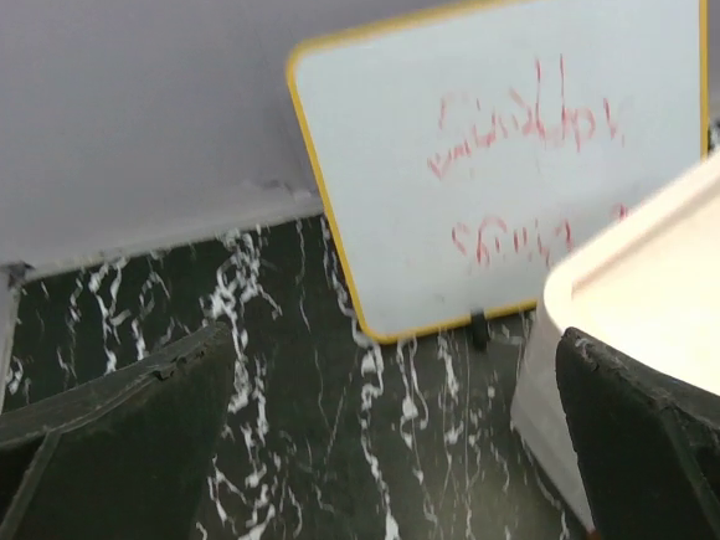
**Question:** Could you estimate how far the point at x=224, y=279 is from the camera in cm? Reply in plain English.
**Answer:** Looking through the camera, the point at x=224, y=279 is about 62.1 centimeters away.

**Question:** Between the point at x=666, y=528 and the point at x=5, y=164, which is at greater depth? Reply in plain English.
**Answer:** Comparing how far the point at x=666, y=528 and the point at x=5, y=164 are from the camera, the farther is the point at x=5, y=164.

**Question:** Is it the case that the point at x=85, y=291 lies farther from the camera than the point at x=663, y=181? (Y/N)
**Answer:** Y

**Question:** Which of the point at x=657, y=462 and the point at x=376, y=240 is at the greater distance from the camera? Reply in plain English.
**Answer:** Of the point at x=657, y=462 and the point at x=376, y=240, the camera is farther from the point at x=376, y=240.

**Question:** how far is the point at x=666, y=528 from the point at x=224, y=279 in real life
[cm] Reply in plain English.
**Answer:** The Euclidean distance from the point at x=224, y=279 to the point at x=666, y=528 measures 57.5 centimeters.

